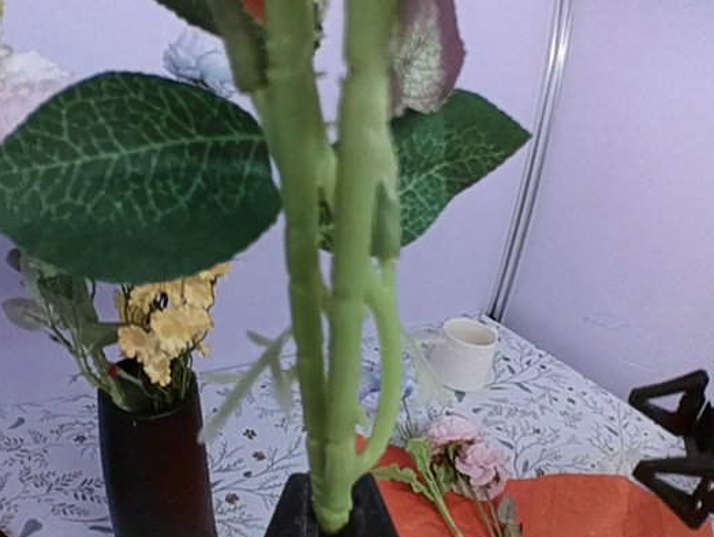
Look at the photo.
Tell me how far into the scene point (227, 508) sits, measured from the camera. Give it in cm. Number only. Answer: 43.5
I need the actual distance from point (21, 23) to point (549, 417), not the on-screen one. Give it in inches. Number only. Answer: 34.3
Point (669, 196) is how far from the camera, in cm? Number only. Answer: 69.1
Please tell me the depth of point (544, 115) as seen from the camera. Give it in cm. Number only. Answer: 85.7
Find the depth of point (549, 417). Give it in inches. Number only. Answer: 26.5
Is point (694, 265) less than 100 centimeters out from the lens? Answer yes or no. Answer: yes
